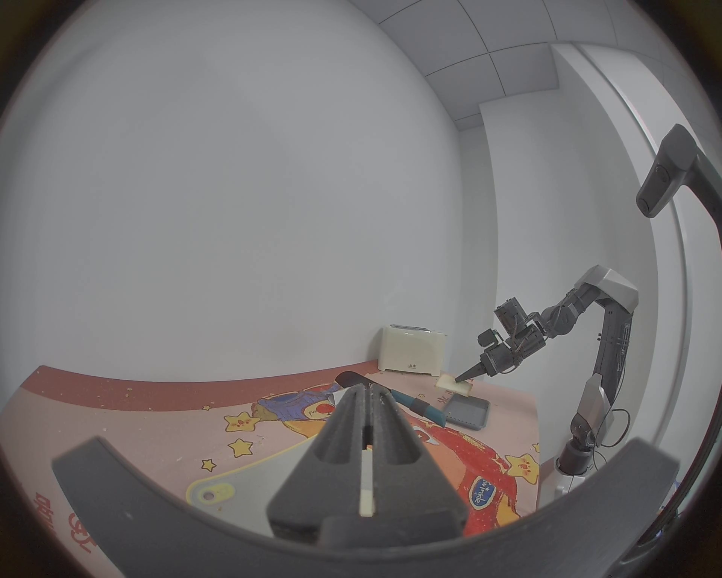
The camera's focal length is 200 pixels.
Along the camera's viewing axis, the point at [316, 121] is 516 millimetres out.
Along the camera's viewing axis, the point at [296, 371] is 528 millimetres out.
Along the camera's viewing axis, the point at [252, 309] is 439 millimetres out.
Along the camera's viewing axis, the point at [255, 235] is 434 millimetres out.
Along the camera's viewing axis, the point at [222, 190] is 365 millimetres out.
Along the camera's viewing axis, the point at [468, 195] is 1515 millimetres out.
